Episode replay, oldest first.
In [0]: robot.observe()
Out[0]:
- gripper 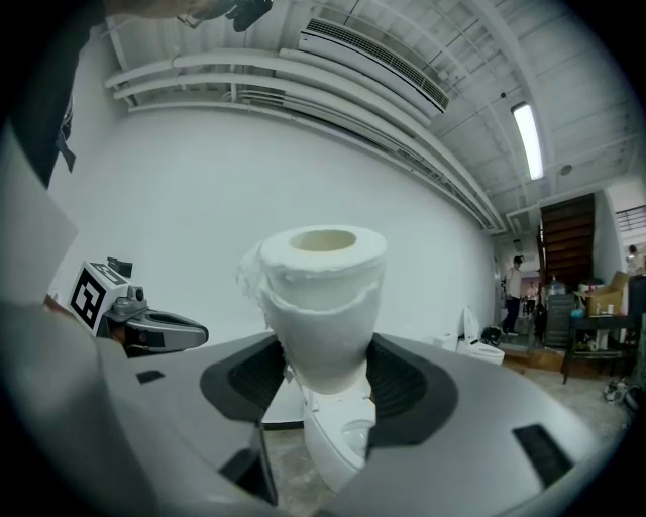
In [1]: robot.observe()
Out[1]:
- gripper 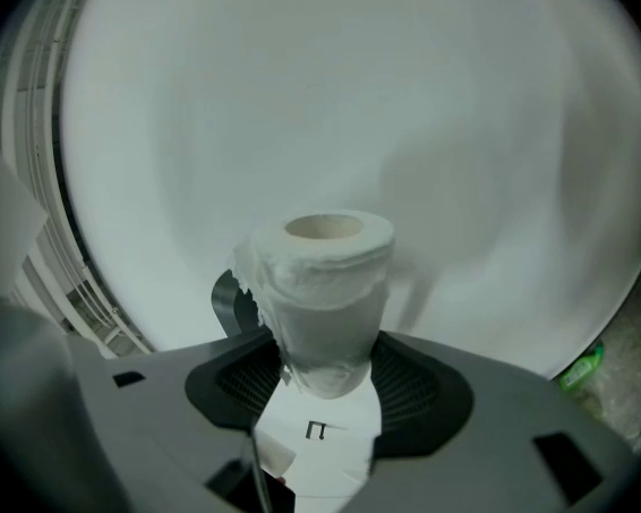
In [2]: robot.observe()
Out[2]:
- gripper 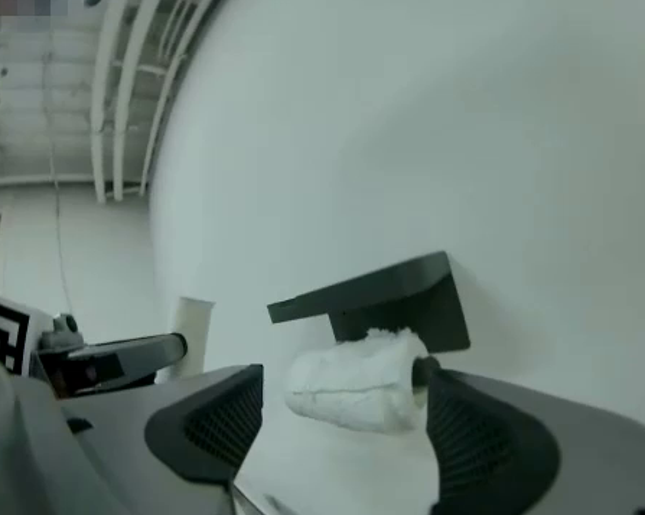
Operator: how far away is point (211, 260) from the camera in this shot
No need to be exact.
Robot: 22 inches
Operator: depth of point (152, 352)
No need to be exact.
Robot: 6 inches
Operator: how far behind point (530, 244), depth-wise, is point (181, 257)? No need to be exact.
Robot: 27 inches
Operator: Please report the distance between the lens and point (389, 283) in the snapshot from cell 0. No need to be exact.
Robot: 50 inches
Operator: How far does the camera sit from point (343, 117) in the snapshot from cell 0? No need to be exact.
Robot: 41 inches
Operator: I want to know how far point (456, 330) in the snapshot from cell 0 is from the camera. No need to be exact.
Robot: 65 inches
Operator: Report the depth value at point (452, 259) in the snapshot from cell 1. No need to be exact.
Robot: 6 inches
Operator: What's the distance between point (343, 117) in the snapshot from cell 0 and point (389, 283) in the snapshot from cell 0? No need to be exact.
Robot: 60 inches
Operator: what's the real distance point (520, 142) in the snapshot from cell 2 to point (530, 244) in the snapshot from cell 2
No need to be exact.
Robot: 4 inches
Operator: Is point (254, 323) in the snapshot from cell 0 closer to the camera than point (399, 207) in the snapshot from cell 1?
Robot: No
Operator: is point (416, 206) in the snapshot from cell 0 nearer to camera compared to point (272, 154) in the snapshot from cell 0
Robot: No
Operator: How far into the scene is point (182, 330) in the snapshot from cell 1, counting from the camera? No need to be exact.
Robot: 16 inches
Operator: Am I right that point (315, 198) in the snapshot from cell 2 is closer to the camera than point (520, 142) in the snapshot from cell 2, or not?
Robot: No
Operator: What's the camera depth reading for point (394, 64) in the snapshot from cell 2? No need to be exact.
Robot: 8 inches
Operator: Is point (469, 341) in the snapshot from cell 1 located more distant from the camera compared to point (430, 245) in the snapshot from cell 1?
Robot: Yes
